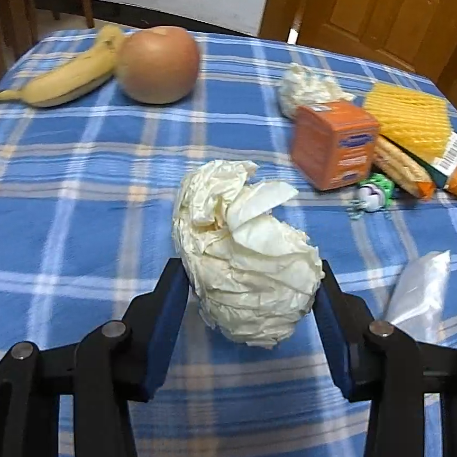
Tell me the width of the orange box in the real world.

Best guess: 5.8 centimetres.

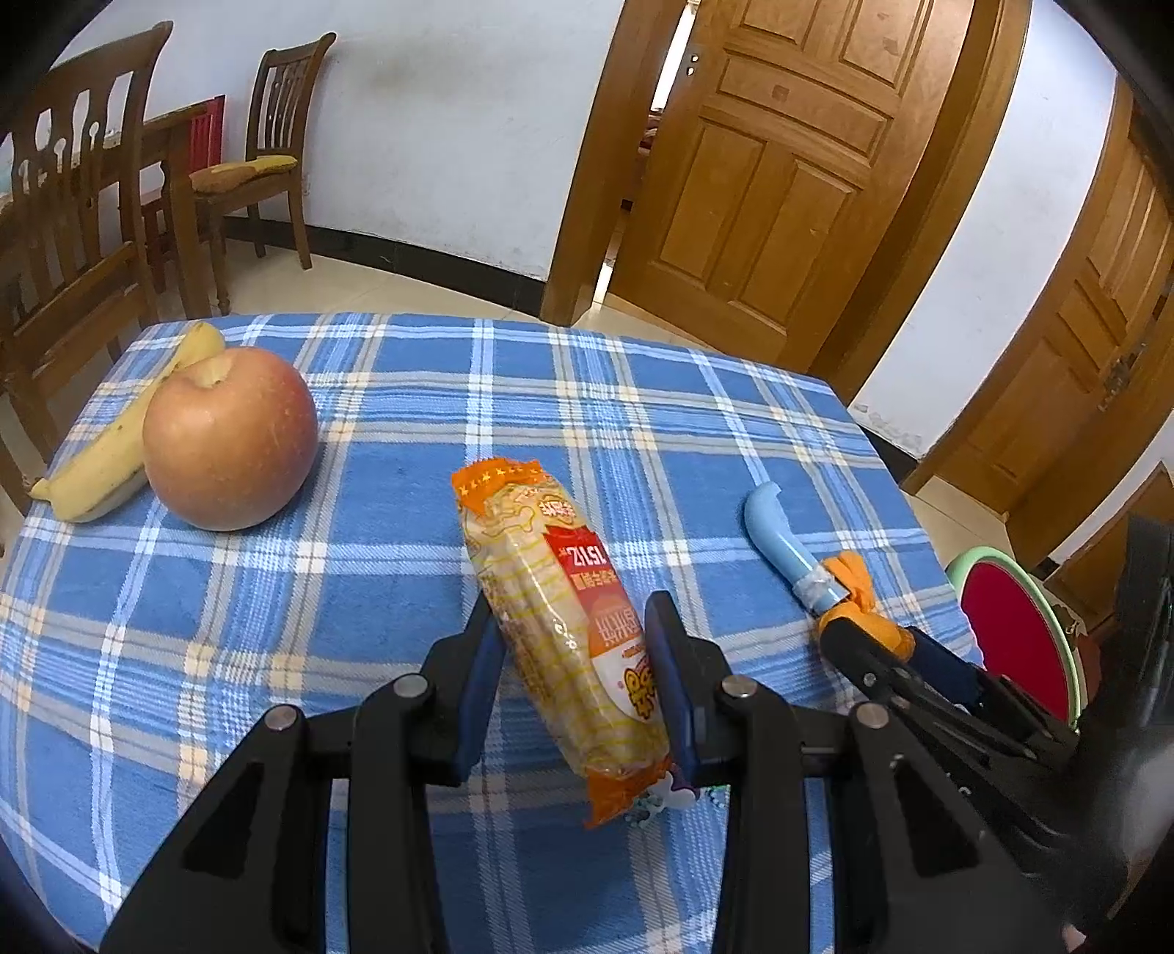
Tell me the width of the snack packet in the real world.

Best guess: 3.1 centimetres.

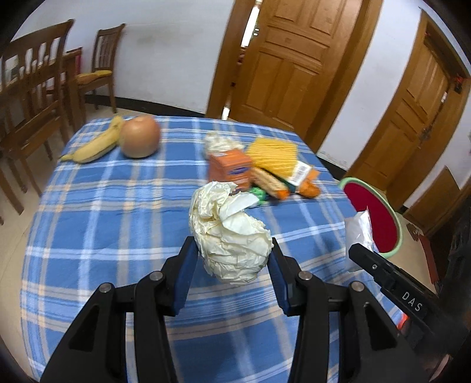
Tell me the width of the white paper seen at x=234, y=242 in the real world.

Best guess: 4.0 centimetres.

